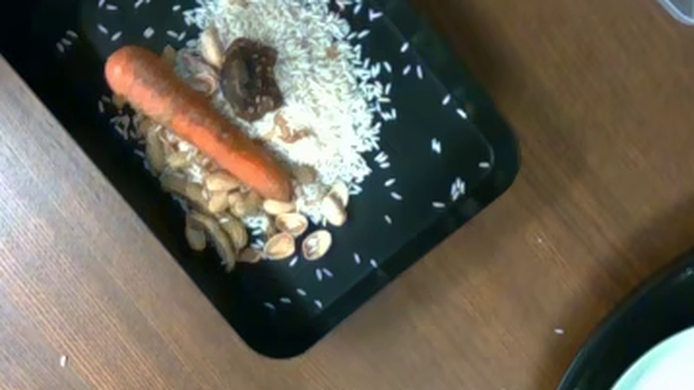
- depth at point (x=510, y=191): 0.370 m
- true distance point (x=307, y=35) to point (x=442, y=235): 0.139 m
- spatial distance point (x=161, y=276) to point (x=173, y=113): 0.104 m
- point (x=398, y=10) / point (x=6, y=84) distance: 0.240 m
- point (x=173, y=113) z-depth: 0.358 m
- sensor-to-point (x=161, y=276) distance: 0.396 m
